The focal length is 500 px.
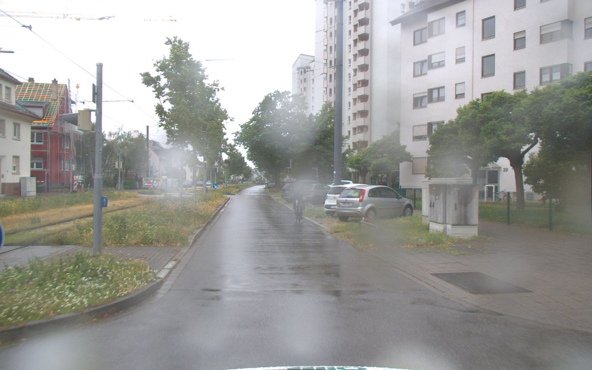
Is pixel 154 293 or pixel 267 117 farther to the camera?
pixel 267 117

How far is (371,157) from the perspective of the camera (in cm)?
4363

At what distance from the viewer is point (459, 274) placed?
844 cm

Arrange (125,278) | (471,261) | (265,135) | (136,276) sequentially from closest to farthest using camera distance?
(125,278) < (136,276) < (471,261) < (265,135)

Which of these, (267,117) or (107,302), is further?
(267,117)

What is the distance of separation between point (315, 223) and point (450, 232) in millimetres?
6669

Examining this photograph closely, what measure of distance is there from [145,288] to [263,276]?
2.63 meters

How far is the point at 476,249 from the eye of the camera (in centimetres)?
1129

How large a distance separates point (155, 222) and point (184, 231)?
0.83 metres

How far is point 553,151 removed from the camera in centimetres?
1707

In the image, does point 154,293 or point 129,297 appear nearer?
point 129,297

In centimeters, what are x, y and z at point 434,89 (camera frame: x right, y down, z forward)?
(1139, -748, 4242)

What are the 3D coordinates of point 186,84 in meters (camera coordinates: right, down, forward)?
(-4.25, -3.45, 18.43)

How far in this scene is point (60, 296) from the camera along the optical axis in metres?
5.77

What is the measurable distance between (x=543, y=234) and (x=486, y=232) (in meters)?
1.50

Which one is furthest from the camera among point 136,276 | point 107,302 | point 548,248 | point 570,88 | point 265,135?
point 265,135

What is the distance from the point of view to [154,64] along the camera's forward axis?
1848 centimetres

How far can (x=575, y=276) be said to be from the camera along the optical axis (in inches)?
327

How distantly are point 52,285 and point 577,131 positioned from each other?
1529 cm

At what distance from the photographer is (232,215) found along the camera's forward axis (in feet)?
72.2

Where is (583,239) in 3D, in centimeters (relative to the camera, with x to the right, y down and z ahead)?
(706, 137, 1242)

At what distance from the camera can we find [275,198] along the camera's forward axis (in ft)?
148

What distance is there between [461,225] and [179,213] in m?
9.55
